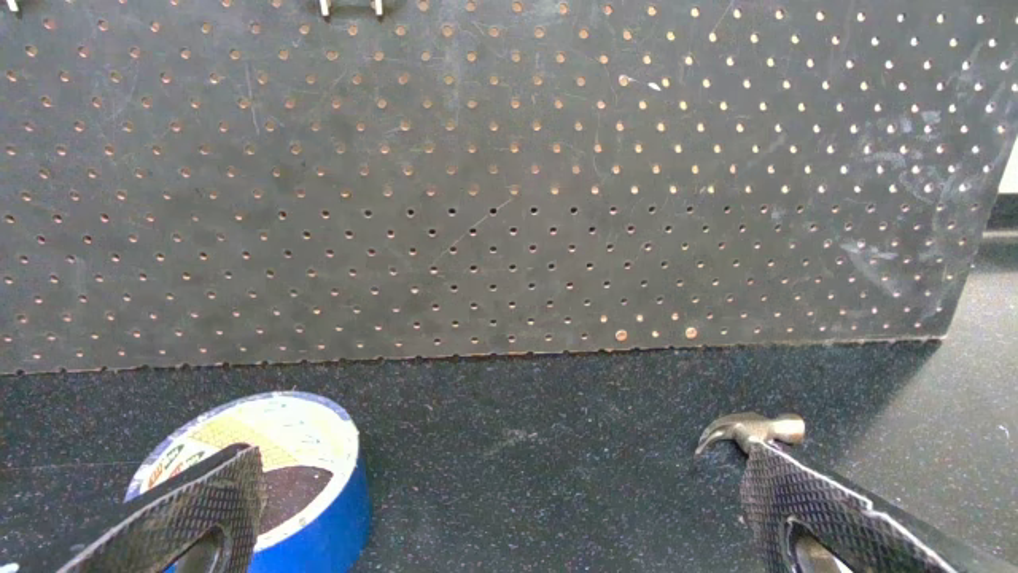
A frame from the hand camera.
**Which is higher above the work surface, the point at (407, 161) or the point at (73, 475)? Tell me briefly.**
It's the point at (407, 161).

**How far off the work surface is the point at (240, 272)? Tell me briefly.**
It's 2.9 inches up.

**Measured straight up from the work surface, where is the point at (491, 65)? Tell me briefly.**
Its height is 7.8 inches.

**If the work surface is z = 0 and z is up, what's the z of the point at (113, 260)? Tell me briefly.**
Its height is 3.3 inches.

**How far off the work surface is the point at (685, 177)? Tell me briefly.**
It's 5.2 inches up.

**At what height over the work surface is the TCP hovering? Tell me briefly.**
The drop is 6.2 inches.

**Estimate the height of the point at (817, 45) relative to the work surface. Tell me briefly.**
It's 8.3 inches up.

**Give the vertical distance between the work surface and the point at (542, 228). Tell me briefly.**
It's 3.9 inches up.

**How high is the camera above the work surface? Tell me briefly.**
It's 9.1 inches up.

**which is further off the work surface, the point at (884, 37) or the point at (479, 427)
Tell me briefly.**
It's the point at (884, 37).

